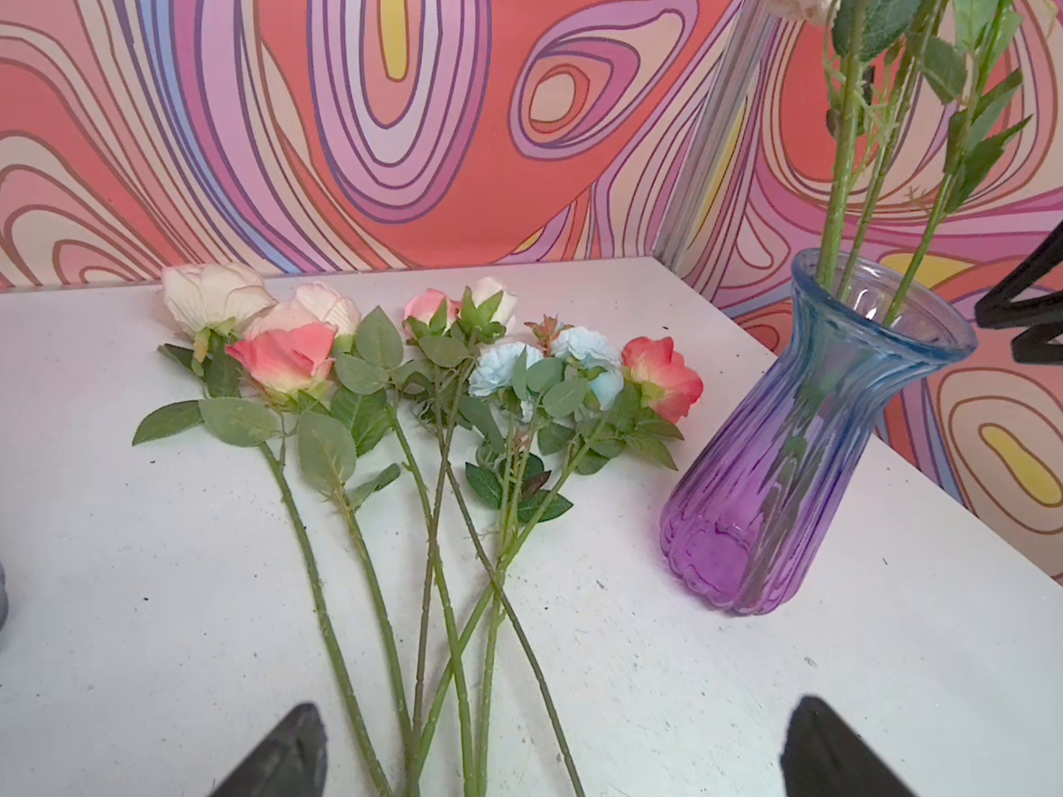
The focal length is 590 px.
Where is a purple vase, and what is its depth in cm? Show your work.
Pixel: (748, 512)
Edges: (681, 580), (897, 285)
Apparent size = √((897 - 681)² + (580 - 285)²) = 366 px
Actual size ≈ 22.5 cm
Distance from the camera = focal length · actual size / apparent size = 590 · 22.5 / 366 = 36.3 cm
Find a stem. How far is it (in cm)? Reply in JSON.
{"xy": [325, 622], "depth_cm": 33.3}
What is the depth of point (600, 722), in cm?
33.7
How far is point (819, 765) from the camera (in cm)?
8.3
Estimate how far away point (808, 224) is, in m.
0.755
